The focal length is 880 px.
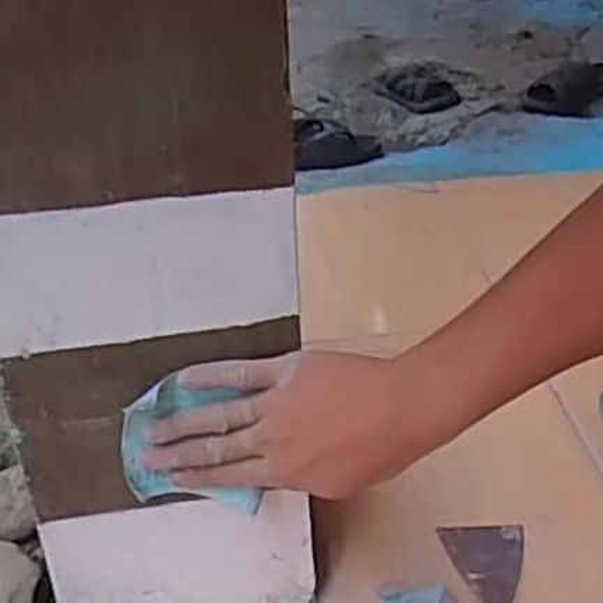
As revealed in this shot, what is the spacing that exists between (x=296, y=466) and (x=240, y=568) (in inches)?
6.08

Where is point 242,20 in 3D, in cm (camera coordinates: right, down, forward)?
(-2.9, -13.9, 44.1)

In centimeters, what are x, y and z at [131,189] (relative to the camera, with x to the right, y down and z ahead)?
(-9.0, -6.0, 47.7)

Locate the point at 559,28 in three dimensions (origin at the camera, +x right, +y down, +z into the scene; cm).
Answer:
(67.1, -71.0, 228.9)

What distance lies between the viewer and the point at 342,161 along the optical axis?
5.213ft

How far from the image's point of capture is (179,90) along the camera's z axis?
455 mm

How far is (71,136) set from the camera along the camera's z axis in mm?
457

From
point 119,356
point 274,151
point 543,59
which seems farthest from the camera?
point 543,59

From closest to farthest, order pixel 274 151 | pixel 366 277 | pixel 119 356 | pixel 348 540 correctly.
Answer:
pixel 274 151, pixel 119 356, pixel 348 540, pixel 366 277

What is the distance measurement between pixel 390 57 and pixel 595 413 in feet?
5.01

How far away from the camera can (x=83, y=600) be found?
0.64m

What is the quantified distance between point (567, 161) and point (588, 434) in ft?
2.75

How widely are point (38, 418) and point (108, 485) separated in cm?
6.9

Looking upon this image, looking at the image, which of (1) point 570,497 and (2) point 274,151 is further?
(1) point 570,497

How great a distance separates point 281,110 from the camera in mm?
468

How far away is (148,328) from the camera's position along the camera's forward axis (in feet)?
1.72

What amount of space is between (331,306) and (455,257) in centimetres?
18.5

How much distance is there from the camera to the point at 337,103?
1941mm

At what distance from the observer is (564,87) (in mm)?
1838

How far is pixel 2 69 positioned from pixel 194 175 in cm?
10.7

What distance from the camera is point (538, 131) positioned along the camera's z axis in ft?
5.55

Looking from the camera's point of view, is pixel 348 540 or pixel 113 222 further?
pixel 348 540

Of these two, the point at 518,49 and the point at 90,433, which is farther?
the point at 518,49
